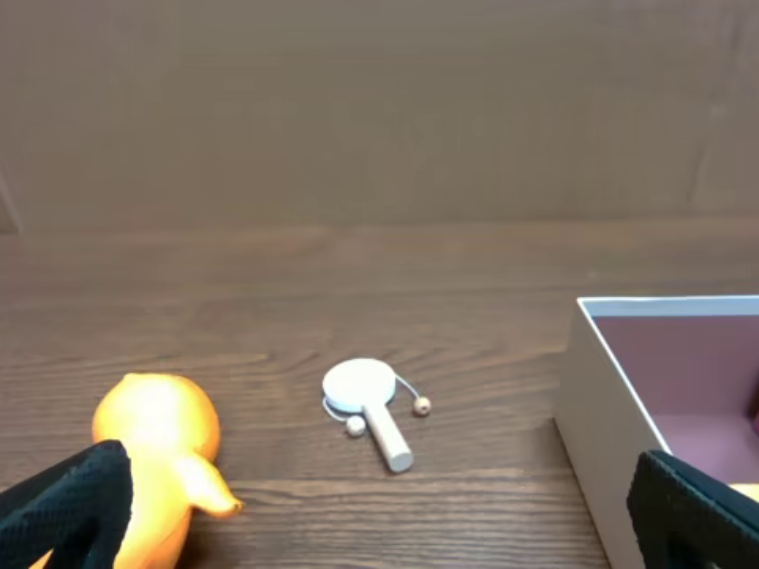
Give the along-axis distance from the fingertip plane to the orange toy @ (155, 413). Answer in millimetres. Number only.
136
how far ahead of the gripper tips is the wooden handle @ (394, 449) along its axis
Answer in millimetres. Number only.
154
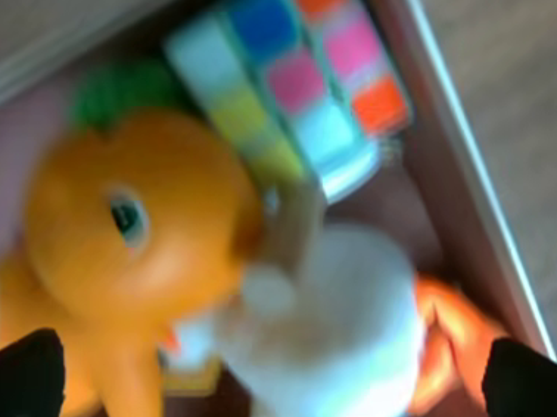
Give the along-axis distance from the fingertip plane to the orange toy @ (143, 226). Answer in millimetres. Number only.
24
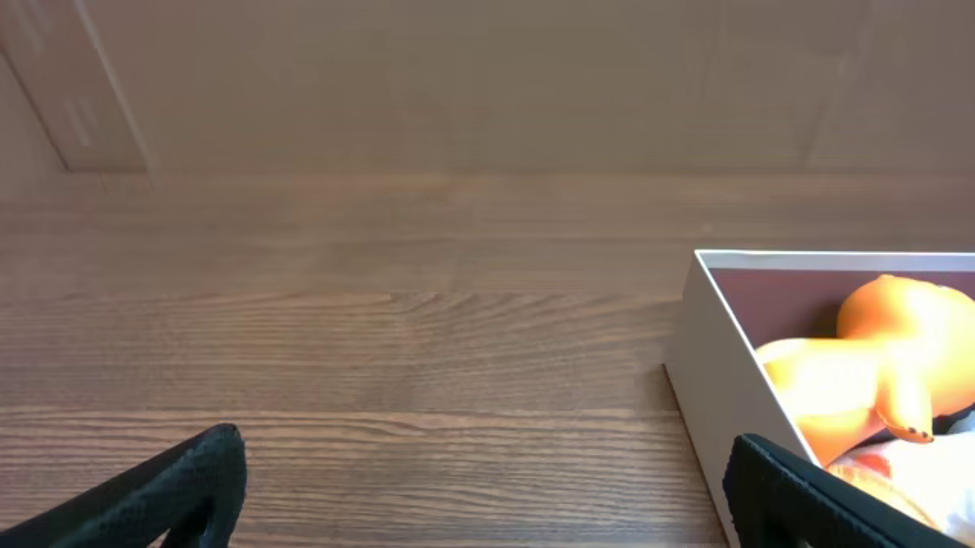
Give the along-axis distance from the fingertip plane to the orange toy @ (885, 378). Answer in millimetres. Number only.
108
